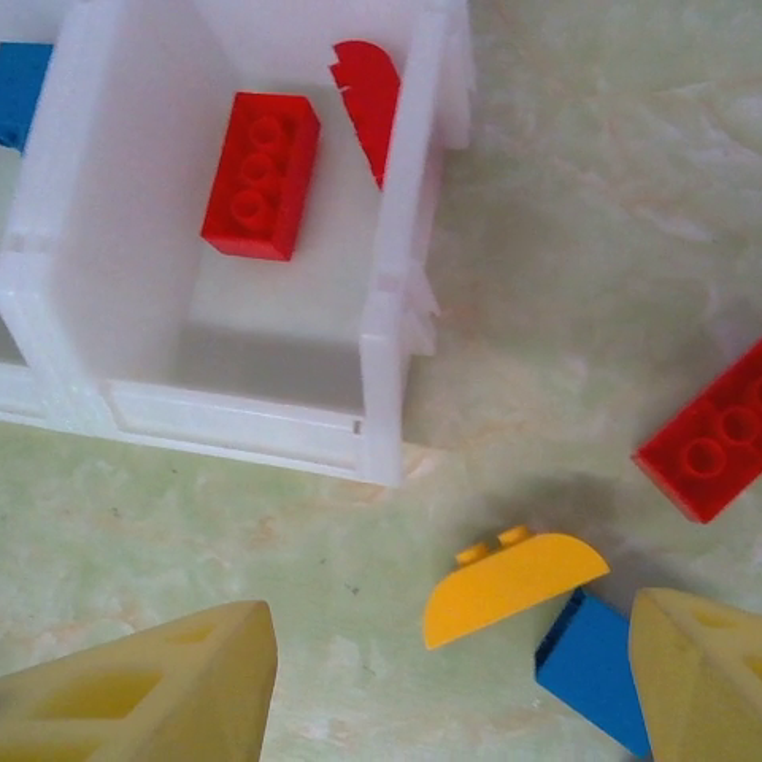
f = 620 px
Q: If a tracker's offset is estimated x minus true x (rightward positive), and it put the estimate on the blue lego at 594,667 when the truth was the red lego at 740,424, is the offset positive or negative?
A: negative
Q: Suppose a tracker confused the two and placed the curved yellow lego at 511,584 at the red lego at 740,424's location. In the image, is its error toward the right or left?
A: right
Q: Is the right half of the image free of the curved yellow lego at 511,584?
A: no
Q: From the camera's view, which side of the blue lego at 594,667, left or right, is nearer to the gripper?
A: left
